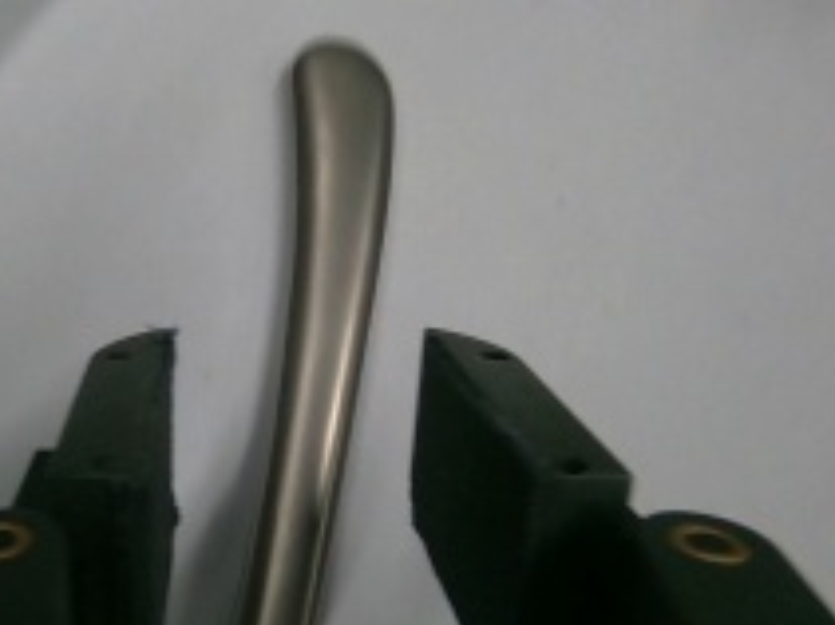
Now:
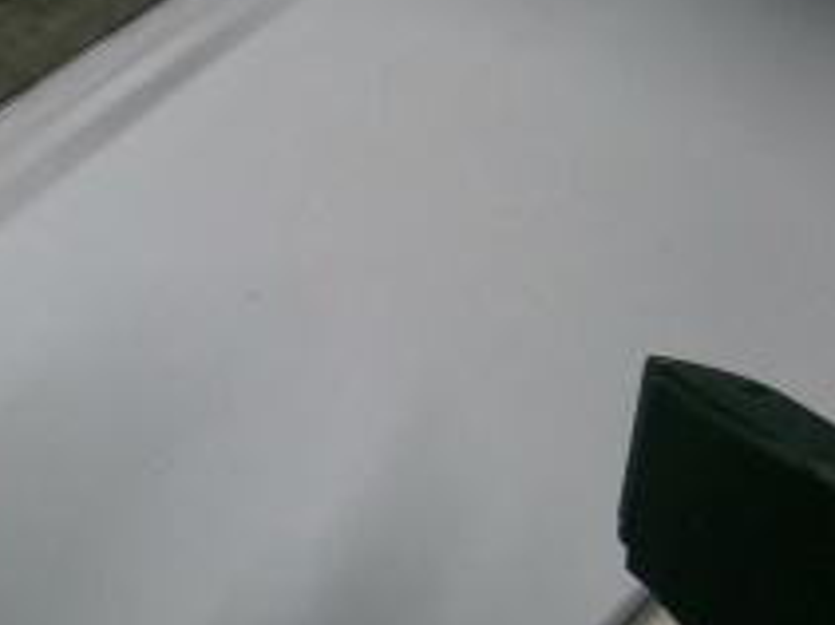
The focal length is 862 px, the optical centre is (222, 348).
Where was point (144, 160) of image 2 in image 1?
[23, 130]
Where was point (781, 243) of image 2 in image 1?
out of view
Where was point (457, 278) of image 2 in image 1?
[511, 289]
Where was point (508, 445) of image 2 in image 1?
hidden
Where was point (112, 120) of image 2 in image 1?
out of view
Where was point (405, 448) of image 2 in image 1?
hidden
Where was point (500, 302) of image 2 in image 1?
[576, 324]
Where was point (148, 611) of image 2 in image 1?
out of view
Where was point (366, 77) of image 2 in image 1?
out of view
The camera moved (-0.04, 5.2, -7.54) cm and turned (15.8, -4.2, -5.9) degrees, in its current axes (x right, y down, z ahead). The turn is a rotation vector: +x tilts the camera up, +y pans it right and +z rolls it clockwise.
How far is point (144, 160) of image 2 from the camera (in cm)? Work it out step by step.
Match in image 1: (23, 130)
Lens distortion: small
Without the rotation = (23, 130) rotated by (-15.8, 4.2, 5.9) degrees = (104, 358)
Parallax in y = 358 − 160 = 198 px
Pixels from centre = 358 − 348 = 10 px
Depth = (focal length × move down − pixels from centre × move ahead) / parallax = (862 × 5.2 − 10 × (-7.54)) / 198 = (4482.4 − (-75.4)) / 198 = 4557.8 / 198 = 23.0 cm
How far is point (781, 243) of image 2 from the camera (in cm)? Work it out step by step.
Match in image 1: out of view, so can't triangulate
Estimated depth ≈ 23.2 cm
